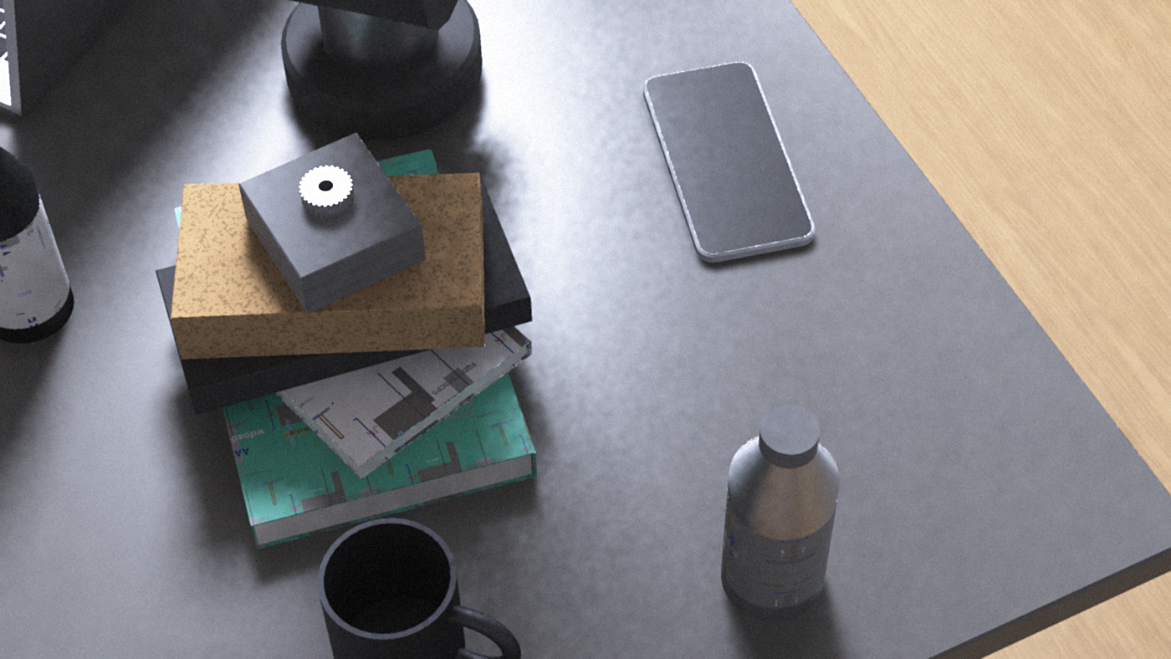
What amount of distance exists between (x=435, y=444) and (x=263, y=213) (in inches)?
6.40

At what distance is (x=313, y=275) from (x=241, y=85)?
1.008ft

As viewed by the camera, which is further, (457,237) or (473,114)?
(473,114)

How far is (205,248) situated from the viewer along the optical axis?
117.7cm

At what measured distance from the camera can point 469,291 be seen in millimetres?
1156

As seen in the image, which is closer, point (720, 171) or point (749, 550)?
point (749, 550)

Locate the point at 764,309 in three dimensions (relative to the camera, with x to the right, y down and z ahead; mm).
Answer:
(109, -12, 1274)

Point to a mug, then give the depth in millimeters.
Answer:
(399, 596), 1153 millimeters

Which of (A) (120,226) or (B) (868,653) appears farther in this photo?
(A) (120,226)

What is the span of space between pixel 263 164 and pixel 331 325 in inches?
8.94

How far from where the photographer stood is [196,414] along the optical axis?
3.884ft

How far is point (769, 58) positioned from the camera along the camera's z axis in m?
1.40

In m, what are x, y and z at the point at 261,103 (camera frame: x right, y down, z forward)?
(-0.214, -0.149, 1.381)

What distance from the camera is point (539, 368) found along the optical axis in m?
1.25

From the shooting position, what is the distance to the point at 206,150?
4.450ft

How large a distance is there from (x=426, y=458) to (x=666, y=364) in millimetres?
162

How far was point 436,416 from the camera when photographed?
1194 millimetres

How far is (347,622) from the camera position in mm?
1140

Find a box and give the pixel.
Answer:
[336, 242]
